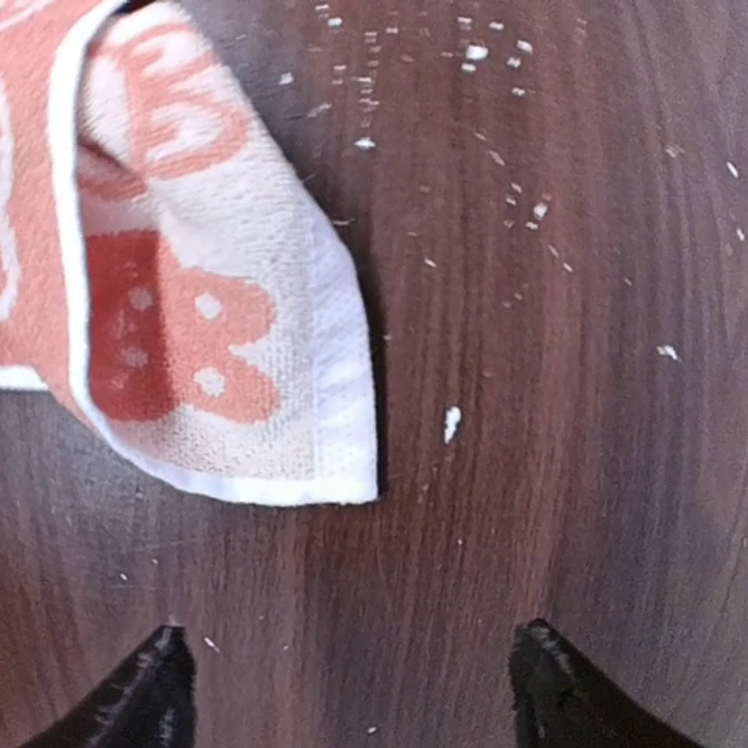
Would the jaws have to travel up or down in the wrist-cam image to be aimed directly at the towel near 89,229?
Up
can u tell if the towel near 89,229 is left or right of gripper
Left
How far forward along the gripper's axis does the towel near 89,229 sit relative to the gripper's fingertips? No need to be exact. Write numbers in words.
Five centimetres
